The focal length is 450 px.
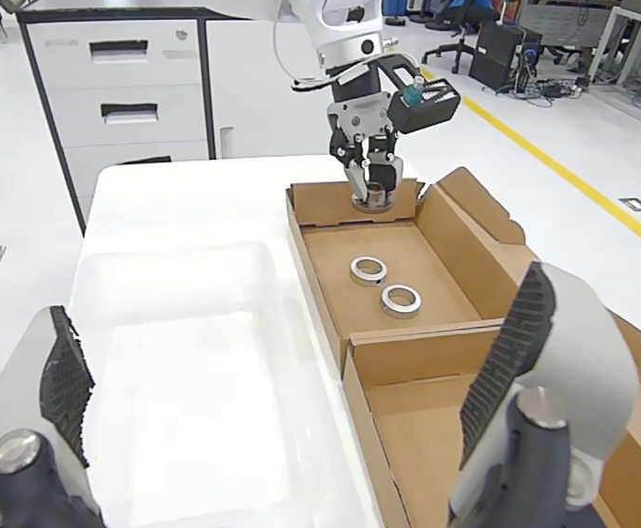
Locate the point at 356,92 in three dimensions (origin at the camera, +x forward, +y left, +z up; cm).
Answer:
(51.6, -3.6, 19.3)

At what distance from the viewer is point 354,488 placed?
1.286 feet

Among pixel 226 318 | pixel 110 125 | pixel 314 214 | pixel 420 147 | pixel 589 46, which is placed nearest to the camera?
pixel 226 318

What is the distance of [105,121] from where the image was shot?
41.84 inches

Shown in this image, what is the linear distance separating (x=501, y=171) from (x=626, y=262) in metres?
0.849

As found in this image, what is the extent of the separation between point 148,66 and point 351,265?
74.1 cm

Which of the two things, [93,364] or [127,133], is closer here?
[93,364]

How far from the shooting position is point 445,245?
0.668 metres

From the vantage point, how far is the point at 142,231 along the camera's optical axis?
67.0 centimetres

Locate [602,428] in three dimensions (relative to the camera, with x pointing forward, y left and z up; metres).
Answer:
(0.079, -0.050, -0.029)

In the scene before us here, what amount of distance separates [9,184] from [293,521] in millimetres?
2199

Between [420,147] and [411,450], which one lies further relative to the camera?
[420,147]

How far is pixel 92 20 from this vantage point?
0.941 meters

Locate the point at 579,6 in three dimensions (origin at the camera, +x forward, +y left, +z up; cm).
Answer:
(368.7, -209.0, 210.2)

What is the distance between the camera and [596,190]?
2425 millimetres

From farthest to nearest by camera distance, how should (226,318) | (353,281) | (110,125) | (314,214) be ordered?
(110,125) → (314,214) → (353,281) → (226,318)

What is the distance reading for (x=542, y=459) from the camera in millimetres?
73

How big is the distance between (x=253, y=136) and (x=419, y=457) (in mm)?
955

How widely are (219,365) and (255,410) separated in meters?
0.069

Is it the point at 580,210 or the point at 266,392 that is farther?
the point at 580,210

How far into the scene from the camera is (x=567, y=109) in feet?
11.276

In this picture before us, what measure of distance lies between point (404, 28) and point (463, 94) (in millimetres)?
1888

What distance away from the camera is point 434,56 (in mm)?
4278
